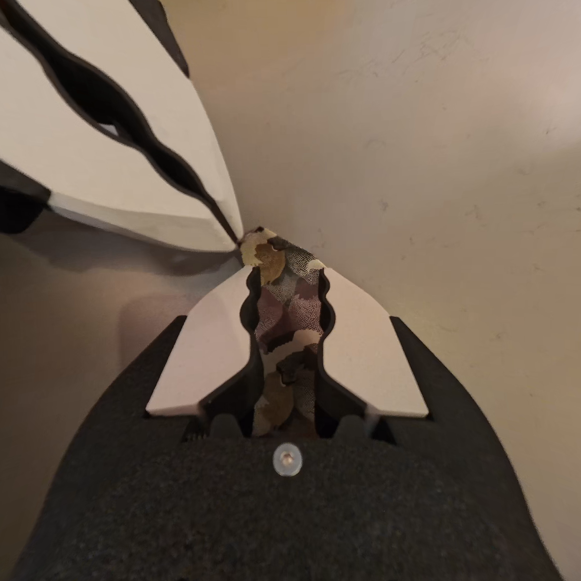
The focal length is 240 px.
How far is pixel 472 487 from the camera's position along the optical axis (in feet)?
0.16

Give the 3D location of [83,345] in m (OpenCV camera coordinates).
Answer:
(-0.119, 0.031, 0.140)

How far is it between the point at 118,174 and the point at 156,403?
0.07 m

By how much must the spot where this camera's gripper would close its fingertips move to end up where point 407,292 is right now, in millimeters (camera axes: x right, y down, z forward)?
(70, 12, 2)

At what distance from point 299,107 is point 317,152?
1.43 inches

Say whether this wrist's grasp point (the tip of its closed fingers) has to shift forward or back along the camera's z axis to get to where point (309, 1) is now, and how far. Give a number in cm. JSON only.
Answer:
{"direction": "forward", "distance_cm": 4.0}

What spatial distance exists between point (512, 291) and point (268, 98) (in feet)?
0.66

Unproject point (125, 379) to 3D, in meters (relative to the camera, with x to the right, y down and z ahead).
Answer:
(-0.046, 0.025, 0.068)

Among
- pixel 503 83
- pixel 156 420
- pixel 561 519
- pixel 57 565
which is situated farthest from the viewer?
pixel 503 83

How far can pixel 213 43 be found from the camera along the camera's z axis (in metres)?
0.18

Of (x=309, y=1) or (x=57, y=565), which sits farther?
(x=309, y=1)

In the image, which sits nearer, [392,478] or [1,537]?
[392,478]

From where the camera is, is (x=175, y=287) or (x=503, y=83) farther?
(x=503, y=83)

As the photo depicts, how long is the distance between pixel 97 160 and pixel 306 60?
179mm

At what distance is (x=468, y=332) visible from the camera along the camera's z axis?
0.14 metres

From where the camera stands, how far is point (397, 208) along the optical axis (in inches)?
6.06

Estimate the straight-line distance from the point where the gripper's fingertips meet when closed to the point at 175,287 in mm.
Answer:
69

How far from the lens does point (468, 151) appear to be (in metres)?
0.16

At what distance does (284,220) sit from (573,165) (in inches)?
7.48

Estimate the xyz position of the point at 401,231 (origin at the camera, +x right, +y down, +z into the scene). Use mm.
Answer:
(69, -36, 151)

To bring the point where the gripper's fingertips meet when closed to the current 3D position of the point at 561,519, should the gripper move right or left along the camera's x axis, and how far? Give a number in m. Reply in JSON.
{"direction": "right", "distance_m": 0.137}

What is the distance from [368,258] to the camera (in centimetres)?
14.8

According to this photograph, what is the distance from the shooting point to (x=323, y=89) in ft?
0.56

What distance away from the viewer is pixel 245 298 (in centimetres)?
10.0

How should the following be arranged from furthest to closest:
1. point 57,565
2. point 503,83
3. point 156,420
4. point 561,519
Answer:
point 503,83 > point 561,519 > point 156,420 > point 57,565

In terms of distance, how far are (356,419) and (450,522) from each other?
2.2 centimetres

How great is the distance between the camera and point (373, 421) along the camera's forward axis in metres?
0.06
